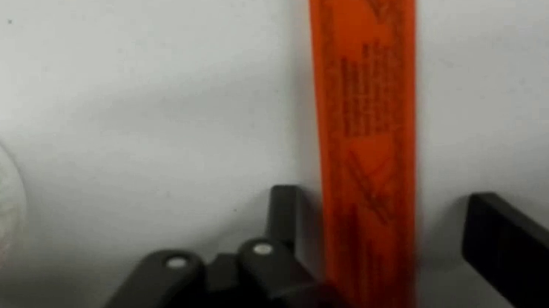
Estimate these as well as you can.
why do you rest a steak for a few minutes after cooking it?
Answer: Resting lets the juices settle back into the meat so fewer run out when you cut it.
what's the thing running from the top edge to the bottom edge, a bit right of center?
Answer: It's a flat orange strip or wrapper with dark printing on it.
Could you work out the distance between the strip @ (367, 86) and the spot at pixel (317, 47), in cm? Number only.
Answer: 1.7
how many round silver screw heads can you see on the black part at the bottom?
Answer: Two
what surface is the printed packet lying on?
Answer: A plain white surface
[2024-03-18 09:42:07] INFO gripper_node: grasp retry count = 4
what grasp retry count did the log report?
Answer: The log reported a grasp retry count of 4.
